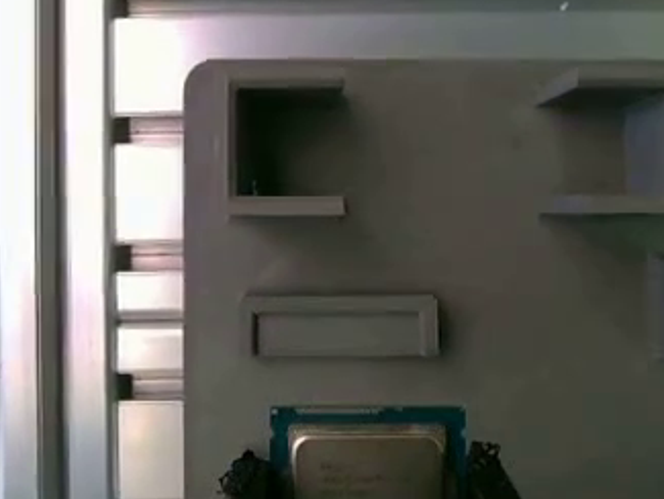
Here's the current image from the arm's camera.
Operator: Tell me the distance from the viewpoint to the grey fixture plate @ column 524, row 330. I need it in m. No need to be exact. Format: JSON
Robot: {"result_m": 0.25}
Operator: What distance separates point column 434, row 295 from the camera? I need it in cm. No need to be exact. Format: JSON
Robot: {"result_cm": 25}
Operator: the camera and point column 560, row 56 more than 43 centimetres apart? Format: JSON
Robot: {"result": false}
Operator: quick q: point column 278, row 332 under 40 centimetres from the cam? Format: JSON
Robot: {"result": true}
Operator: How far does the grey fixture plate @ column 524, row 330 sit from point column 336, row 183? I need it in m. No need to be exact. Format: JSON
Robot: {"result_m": 0.07}
